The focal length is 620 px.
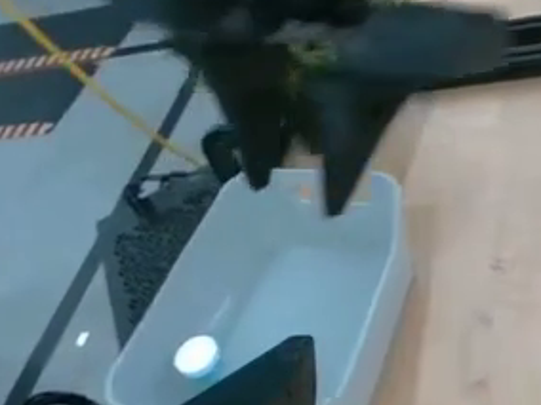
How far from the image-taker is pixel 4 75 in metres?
3.289

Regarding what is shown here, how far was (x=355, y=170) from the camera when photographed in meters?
0.274

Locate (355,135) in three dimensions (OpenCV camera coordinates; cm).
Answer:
(3.7, -2.8, 26.6)

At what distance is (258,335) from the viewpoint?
0.458 meters

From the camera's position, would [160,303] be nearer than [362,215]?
Yes

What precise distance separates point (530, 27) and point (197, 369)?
0.439 meters

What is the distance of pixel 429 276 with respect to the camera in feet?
1.430

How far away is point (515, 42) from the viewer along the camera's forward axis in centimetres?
56.3

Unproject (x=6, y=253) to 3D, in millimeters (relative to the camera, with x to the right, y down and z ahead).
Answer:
(-836, 176, 2226)

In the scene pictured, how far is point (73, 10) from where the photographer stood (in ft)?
11.796

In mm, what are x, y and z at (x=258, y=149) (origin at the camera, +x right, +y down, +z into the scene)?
(-4, -25, 309)

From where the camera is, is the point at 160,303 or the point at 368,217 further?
the point at 368,217

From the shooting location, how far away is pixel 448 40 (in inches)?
7.85

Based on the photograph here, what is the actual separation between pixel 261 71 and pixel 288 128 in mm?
34

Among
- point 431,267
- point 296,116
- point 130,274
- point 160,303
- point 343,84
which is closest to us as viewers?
point 343,84

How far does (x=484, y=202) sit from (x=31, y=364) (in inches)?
63.45

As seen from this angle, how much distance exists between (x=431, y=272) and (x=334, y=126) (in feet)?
0.712

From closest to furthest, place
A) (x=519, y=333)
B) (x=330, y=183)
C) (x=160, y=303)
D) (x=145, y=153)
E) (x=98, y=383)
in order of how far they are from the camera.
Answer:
(x=330, y=183) < (x=519, y=333) < (x=160, y=303) < (x=98, y=383) < (x=145, y=153)

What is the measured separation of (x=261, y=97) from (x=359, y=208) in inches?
6.36

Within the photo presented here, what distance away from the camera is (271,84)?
308mm

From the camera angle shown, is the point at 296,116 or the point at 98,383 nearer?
the point at 296,116

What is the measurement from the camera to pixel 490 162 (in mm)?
493
